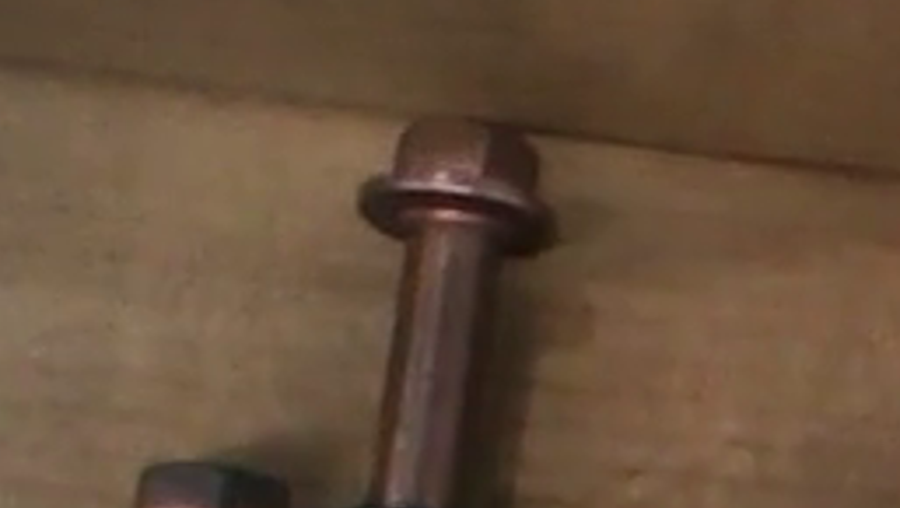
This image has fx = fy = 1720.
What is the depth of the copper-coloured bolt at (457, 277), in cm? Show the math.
True size: about 3.8 cm
Opposite edges: (457, 120), (457, 492)
Size in pixels = 492 - 120 = 372 px
Depth = focal length * true size / size in pixels = 1720 * 3.8 / 372 = 17.6 cm
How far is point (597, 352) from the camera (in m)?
0.183
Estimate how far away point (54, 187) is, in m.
0.180
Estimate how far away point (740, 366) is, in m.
0.185
